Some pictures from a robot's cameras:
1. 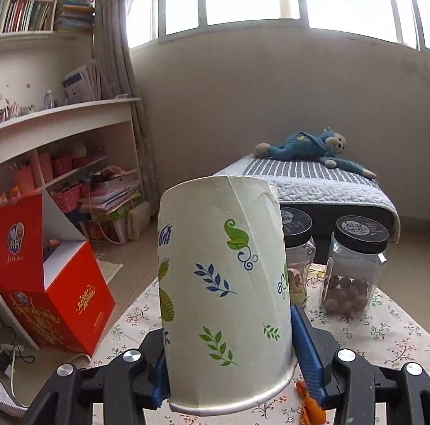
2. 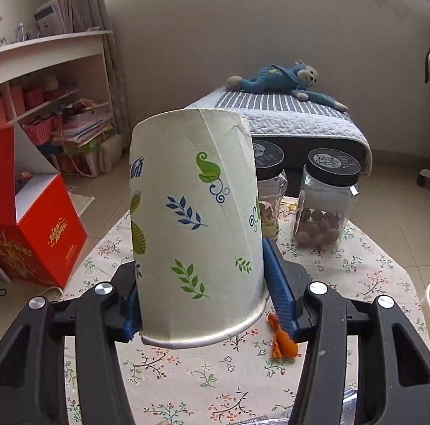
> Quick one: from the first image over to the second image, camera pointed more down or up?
down
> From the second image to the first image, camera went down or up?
up
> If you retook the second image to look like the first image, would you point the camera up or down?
up
